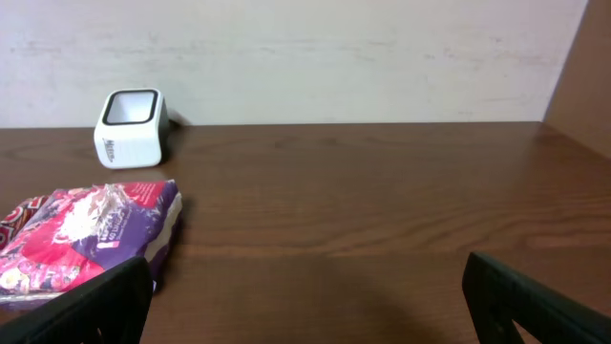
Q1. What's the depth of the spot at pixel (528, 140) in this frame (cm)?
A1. 54.8 cm

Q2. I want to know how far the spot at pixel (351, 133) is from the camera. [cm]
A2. 56.7 cm

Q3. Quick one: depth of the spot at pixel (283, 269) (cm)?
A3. 30.0 cm

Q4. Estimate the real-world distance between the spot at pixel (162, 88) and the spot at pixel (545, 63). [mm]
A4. 705 mm

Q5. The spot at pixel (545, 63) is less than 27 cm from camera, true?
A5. No

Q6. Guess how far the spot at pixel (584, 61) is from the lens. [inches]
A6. 21.0 in

